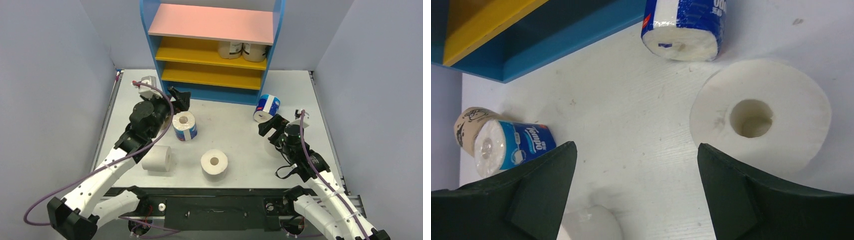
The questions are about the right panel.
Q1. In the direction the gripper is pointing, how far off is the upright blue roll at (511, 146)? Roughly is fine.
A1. About 13 cm

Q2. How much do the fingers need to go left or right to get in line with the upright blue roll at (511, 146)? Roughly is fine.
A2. 23 cm left

